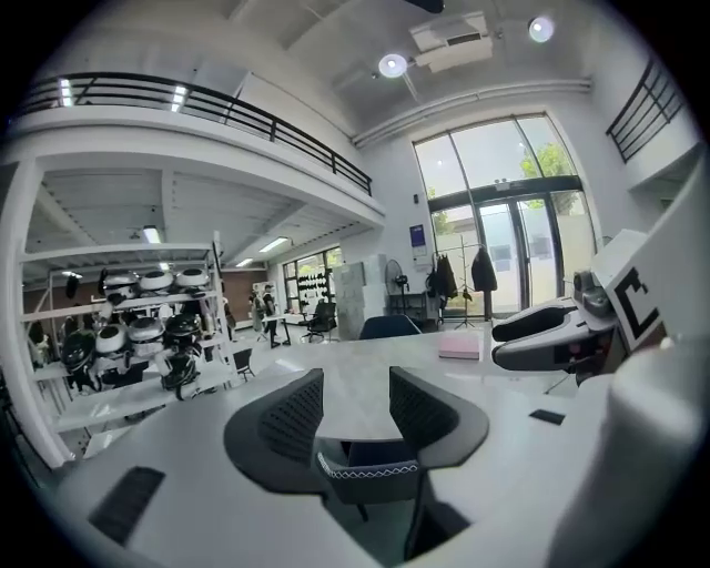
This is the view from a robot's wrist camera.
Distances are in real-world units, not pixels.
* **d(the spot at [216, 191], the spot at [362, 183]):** 3.13 m
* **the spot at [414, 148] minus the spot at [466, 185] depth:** 0.45 m
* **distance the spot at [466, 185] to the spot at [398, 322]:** 3.70 m
